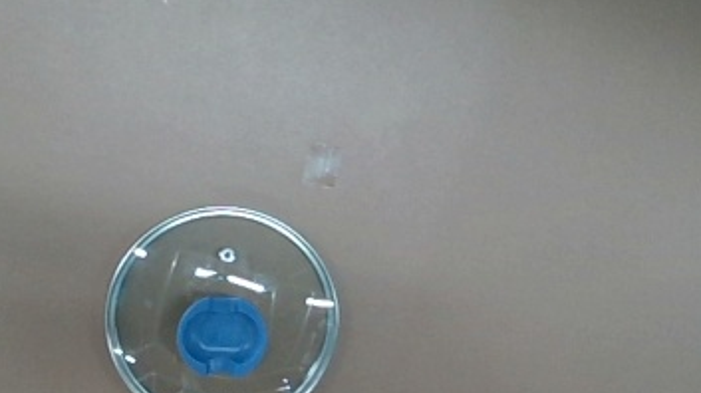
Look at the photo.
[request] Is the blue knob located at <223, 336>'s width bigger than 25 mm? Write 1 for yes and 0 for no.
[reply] 1
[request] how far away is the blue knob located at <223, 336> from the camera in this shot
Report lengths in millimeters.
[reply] 529
